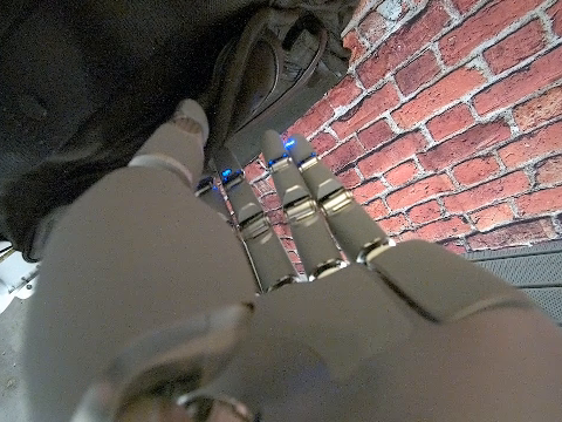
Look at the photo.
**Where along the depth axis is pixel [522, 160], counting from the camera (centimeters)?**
65.2

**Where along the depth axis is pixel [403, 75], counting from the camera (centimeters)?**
64.4

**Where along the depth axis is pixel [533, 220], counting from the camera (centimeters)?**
71.5

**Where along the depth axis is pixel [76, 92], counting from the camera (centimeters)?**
12.5

